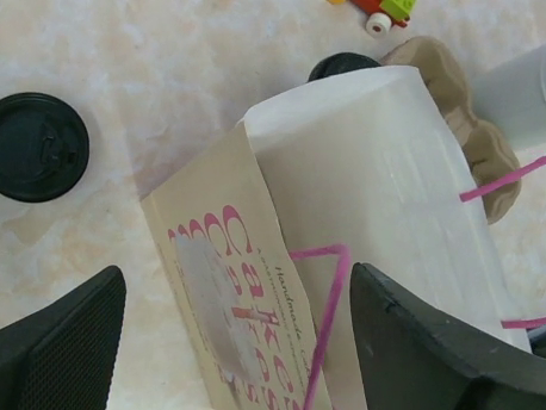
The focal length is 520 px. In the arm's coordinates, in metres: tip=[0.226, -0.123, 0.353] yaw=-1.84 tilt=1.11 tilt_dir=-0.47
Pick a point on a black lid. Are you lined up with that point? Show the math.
Black lid: pixel (30, 135)
Where the gripper would land if lowered straight down: (96, 301)
Error right in the image: about -0.066 m
Error up in the image: about 0.138 m
Image right, in the arm's axes = (cos(yaw), sin(yaw)) = (cos(-1.84), sin(-1.84)) = (-0.266, -0.964)
Image up, in the arm's axes = (-sin(yaw), cos(yaw)) = (0.964, -0.266)
Move = error right * image right + error up * image up = -0.066 * (-0.266, -0.964) + 0.138 * (0.964, -0.266) = (0.151, 0.027) m
Target = tip + move = (0.226, -0.123) + (0.151, 0.027) = (0.377, -0.096) m
Distance to move = sqrt(0.151^2 + 0.027^2) = 0.153 m
Lined up (within 0.02 m)? 0.153 >= 0.02, so no
